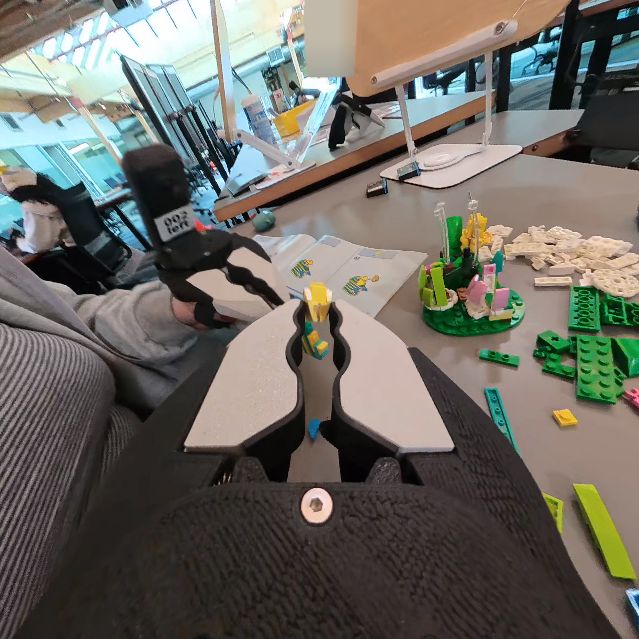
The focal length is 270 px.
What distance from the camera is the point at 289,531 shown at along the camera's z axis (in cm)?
4.7

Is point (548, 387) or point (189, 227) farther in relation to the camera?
point (189, 227)

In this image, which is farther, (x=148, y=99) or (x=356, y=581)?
(x=148, y=99)

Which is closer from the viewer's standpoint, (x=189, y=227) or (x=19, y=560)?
(x=19, y=560)

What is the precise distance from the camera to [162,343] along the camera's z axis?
1.028 ft

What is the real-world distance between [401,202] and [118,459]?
50.1 centimetres

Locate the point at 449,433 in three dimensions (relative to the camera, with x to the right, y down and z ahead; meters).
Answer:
(0.032, 0.028, 0.067)

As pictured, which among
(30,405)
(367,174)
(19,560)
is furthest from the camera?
(367,174)

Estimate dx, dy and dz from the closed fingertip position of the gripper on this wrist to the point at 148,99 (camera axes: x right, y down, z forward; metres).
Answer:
(-0.555, -0.709, 0.729)

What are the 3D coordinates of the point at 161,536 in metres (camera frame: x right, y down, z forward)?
(-0.027, 0.037, 0.046)

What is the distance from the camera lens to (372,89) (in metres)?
0.50

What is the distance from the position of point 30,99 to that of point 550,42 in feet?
28.09

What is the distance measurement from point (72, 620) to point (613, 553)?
18.6 centimetres

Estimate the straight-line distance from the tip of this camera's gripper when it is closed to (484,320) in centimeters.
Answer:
15.7

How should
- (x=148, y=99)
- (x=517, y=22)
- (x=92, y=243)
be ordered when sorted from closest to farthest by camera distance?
(x=517, y=22) → (x=148, y=99) → (x=92, y=243)

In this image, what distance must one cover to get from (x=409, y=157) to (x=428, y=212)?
0.25 meters

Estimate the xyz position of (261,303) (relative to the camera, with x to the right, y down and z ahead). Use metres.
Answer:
(-0.046, -0.013, 0.212)

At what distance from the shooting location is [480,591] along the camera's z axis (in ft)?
0.13

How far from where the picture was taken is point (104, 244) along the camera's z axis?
228.5cm

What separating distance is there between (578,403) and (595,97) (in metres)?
0.56

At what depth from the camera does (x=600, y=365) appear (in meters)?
0.17

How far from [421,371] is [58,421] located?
0.25 metres

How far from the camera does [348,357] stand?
91mm

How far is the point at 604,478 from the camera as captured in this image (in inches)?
5.33

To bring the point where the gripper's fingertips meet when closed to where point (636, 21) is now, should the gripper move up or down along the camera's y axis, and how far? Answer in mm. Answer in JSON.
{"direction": "up", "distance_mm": 1328}

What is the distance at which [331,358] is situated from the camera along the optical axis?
0.838 ft

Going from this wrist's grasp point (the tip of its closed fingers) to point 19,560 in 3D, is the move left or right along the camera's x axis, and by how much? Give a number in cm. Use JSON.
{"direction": "left", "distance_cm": 15.8}
